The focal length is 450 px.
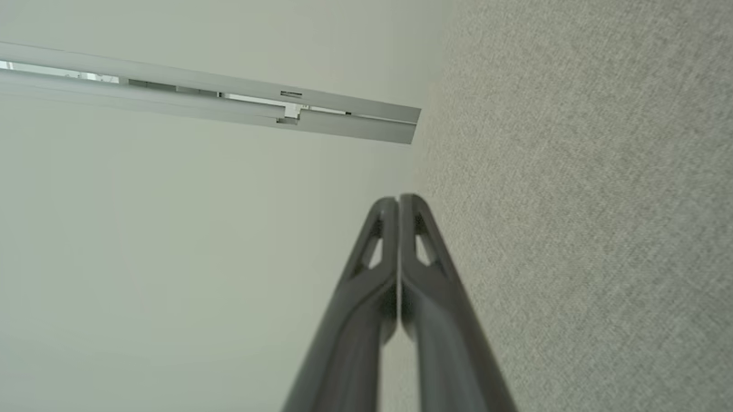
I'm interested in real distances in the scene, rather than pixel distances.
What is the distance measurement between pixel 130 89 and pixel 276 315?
57.0cm

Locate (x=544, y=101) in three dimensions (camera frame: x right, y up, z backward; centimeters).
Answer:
(8.8, 5.2, -21.5)

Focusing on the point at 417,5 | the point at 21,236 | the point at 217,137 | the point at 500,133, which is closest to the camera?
the point at 500,133

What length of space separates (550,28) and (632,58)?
0.208ft

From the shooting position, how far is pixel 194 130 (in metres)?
0.767

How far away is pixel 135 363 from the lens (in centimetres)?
108.6

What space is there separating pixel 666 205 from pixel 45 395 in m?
1.392

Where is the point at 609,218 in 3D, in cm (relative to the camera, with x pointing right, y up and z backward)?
(9.3, -0.5, -17.0)

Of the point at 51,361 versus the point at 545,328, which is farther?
the point at 51,361

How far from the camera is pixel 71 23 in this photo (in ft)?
2.136

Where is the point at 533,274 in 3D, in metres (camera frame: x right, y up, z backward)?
(0.079, -0.032, -0.212)

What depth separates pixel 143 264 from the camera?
3.024 ft

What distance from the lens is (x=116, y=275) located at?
931 mm

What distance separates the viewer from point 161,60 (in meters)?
0.693

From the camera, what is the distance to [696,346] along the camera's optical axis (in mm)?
135

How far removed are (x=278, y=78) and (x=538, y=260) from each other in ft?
2.008

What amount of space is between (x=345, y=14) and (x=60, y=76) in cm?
46.1

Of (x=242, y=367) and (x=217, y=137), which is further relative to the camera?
(x=242, y=367)

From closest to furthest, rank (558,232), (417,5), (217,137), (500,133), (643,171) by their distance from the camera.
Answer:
1. (643,171)
2. (558,232)
3. (500,133)
4. (417,5)
5. (217,137)

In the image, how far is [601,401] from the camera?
16.8 cm

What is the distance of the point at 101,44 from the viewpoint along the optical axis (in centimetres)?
67.1

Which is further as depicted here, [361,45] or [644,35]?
[361,45]

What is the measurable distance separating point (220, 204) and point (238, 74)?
0.855ft
